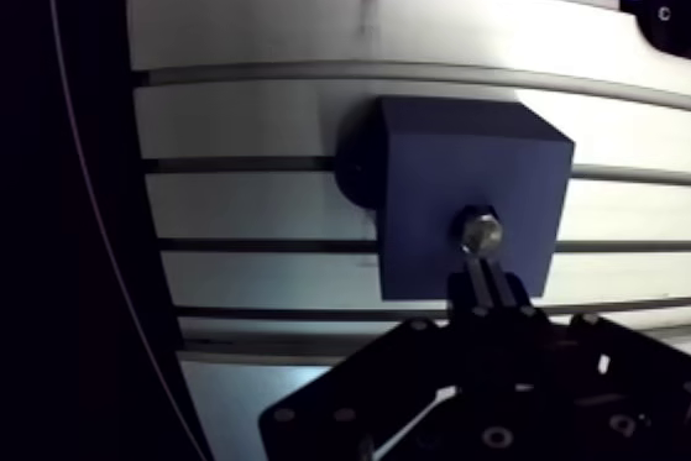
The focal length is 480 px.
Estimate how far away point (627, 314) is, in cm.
31.8
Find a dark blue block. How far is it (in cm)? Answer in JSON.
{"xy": [477, 153], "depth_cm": 17.6}
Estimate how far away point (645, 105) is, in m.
0.24
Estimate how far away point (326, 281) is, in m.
0.28
